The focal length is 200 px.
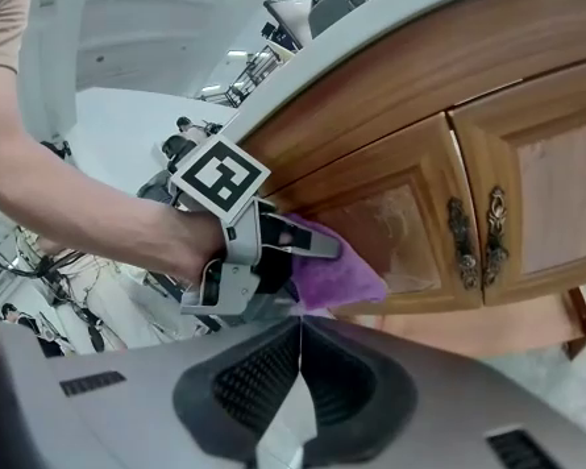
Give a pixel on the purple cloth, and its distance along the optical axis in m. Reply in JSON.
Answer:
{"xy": [336, 268], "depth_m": 0.233}

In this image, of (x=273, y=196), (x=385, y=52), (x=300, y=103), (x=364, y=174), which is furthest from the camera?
(x=273, y=196)

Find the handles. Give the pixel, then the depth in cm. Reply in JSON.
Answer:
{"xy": [464, 247], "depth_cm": 18.7}

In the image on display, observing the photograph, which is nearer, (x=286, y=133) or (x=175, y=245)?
(x=175, y=245)

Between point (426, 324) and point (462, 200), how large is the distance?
506mm

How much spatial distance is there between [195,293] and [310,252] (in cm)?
12.4

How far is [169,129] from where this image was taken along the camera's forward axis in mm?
3248

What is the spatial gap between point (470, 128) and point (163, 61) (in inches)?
318.84

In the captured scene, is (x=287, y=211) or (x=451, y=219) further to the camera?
(x=287, y=211)

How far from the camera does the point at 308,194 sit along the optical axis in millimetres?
243

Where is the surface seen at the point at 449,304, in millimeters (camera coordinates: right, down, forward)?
(242, 114, 254)

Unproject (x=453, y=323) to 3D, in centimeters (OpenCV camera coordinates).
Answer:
(44.4, 25.6, 44.0)

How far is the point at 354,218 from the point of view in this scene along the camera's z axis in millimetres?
236

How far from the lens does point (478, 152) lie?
125mm

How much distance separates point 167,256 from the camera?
0.530 feet

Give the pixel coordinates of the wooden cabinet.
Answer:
[533,104]

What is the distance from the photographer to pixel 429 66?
0.103 m

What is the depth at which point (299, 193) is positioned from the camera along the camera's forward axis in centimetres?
24.7

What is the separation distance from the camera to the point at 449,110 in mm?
117

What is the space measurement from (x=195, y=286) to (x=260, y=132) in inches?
7.07
